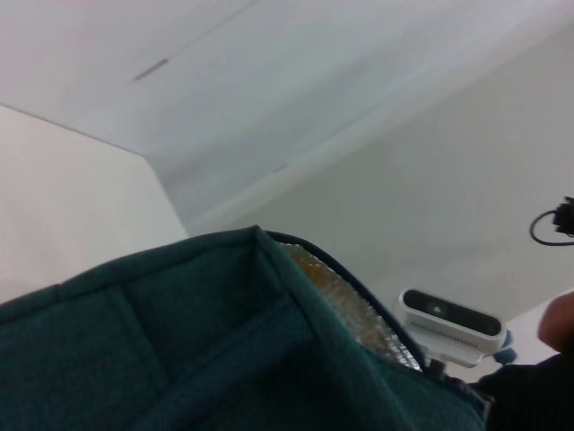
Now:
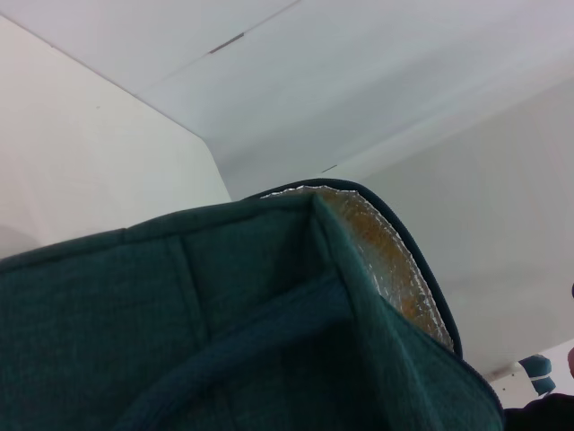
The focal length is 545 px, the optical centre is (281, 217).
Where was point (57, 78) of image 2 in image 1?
out of view
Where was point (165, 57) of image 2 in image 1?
[89, 88]
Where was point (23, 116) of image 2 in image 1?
out of view
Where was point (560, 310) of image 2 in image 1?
[515, 284]
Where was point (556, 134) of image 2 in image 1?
[499, 115]
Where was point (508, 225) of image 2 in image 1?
[459, 207]
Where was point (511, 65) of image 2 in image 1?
[447, 56]
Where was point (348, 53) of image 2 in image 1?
[279, 64]
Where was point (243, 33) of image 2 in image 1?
[167, 59]
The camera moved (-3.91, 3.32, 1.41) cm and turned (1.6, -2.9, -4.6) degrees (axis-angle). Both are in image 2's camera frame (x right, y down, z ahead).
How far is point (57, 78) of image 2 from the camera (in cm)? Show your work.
In image 1: out of view, so can't triangulate
Depth ≈ 46.0 cm
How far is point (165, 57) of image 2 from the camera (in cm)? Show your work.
In image 1: (89, 88)
Lens distortion: small
Without the rotation = (89, 88) rotated by (-1.6, 2.9, 4.6) degrees = (131, 92)
Shift in y = 92 - 57 = 35 px
Pixels from centre = 92 - 217 = -125 px
Depth = (focal length · move down - pixels from centre · move ahead) / shift = (545 · 3.32 - (-125) · 1.41) / 35 = (1809.4 - (-176.25)) / 35 = 1985.65 / 35 = 56.7 cm
